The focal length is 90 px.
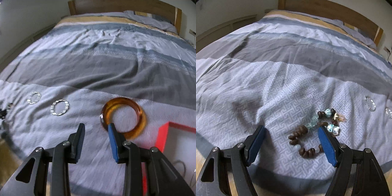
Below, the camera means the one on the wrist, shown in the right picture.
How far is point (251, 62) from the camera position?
17.8cm

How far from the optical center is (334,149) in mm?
65

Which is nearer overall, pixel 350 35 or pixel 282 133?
pixel 282 133

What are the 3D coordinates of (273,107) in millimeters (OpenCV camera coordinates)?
(-26, 12, 119)

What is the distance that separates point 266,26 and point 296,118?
2.043 feet

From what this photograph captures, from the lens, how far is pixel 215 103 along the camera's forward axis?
0.10 m

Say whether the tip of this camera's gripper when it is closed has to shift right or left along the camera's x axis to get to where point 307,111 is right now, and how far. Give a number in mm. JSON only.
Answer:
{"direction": "right", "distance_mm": 22}

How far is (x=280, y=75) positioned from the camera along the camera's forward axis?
15.7 centimetres

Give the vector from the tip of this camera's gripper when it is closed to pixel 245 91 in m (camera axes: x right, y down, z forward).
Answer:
(-0.071, -0.052, 0.001)

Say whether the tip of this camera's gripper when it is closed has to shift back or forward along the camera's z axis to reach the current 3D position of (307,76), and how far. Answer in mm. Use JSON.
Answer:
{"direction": "forward", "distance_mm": 35}

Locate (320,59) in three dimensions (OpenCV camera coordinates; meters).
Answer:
(0.068, -0.100, 0.217)

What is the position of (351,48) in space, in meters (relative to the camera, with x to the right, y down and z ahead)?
(0.325, -0.283, 0.392)

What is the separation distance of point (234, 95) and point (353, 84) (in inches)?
9.09

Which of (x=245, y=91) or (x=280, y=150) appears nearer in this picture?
(x=280, y=150)

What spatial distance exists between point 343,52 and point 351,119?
29.3 cm

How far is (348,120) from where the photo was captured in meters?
0.12

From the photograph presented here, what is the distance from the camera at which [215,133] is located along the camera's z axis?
79 mm

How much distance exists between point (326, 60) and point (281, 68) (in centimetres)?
12.5

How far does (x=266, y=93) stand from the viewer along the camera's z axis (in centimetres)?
13.2

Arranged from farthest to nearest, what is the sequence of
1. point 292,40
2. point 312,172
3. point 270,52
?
1. point 292,40
2. point 270,52
3. point 312,172

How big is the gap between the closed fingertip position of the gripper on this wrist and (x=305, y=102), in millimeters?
40

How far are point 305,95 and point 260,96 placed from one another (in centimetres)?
6.7

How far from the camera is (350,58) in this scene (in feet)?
0.89

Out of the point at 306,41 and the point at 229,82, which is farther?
the point at 306,41

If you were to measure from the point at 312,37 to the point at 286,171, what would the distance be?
18.15 inches

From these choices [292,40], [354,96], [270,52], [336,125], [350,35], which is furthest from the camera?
[350,35]

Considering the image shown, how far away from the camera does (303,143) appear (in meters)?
0.10
